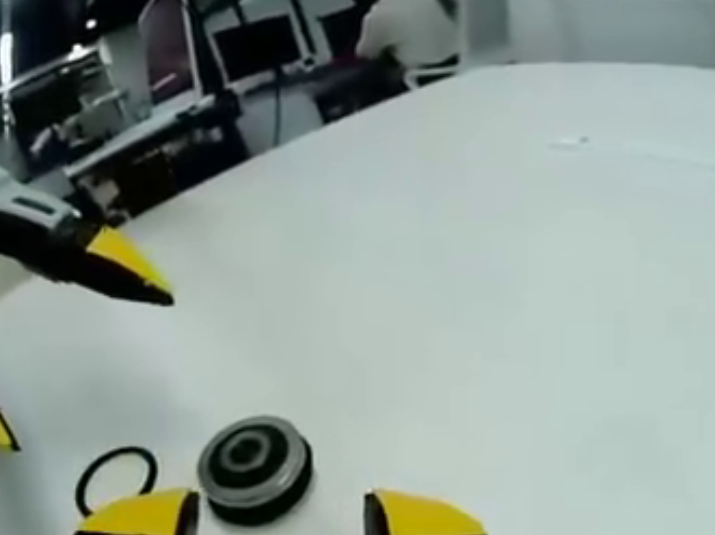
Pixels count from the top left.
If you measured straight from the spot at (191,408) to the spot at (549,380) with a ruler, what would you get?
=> 0.169 m
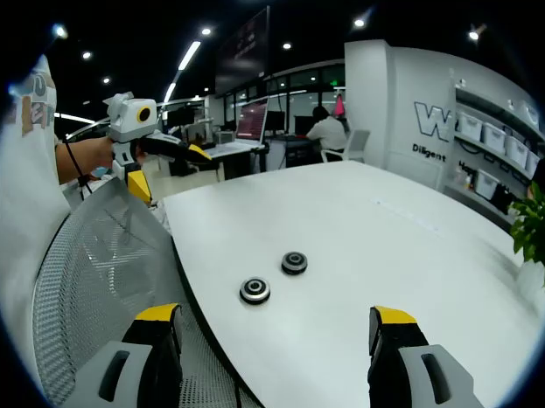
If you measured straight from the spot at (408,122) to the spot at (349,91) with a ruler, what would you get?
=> 0.914 m
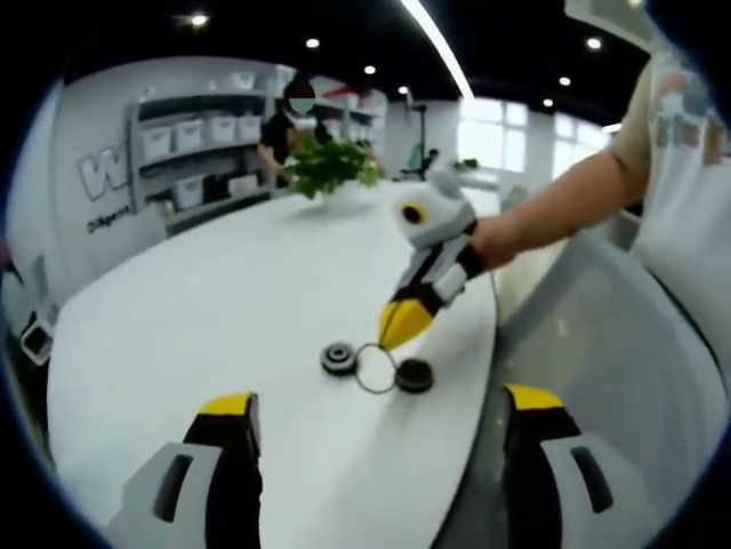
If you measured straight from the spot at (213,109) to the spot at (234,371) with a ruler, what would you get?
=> 2.745 m
